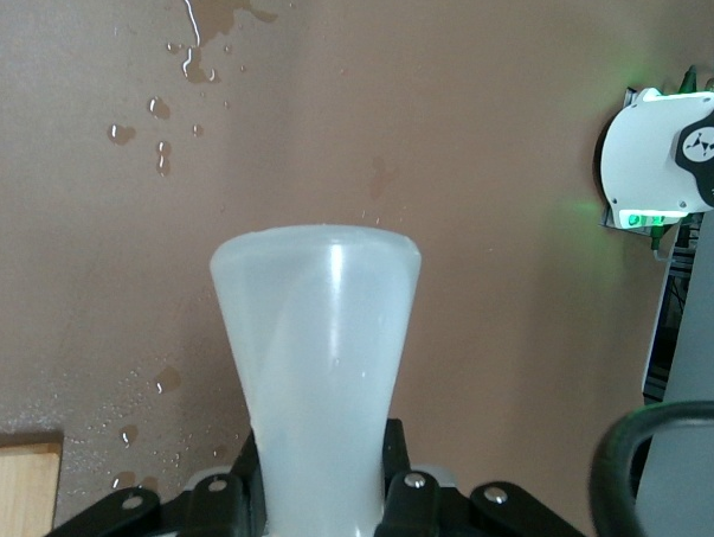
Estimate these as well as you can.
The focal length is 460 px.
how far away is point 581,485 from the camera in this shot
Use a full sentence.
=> The estimated depth of point 581,485 from the camera is 70.7cm.
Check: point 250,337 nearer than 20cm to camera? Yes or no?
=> Yes
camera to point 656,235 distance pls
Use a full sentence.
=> Point 656,235 has a depth from the camera of 63.5cm.
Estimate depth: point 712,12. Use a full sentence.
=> The camera is separated from point 712,12 by 68.1cm.
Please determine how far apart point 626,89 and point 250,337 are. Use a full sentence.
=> The vector from point 626,89 to point 250,337 has a length of 67.1cm.
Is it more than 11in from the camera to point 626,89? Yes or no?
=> Yes
